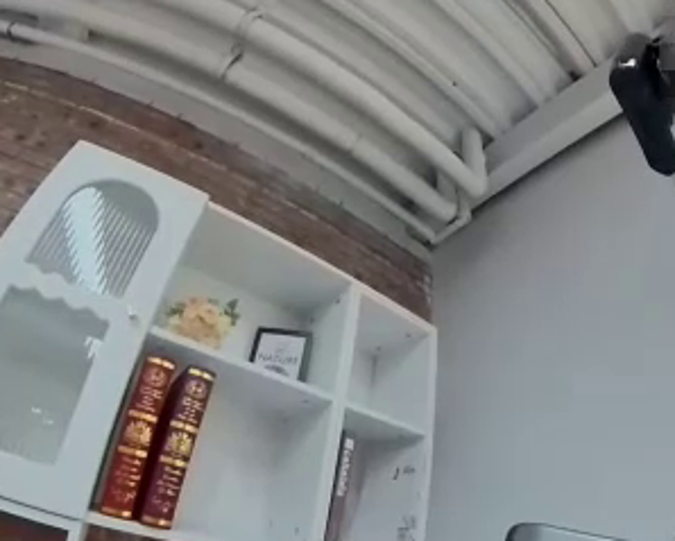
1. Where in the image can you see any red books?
(161,442)
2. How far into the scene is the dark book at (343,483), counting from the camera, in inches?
Approx. 23.2 inches.
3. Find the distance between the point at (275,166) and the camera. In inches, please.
Approx. 55.6 inches.
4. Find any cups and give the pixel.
Cups not visible.
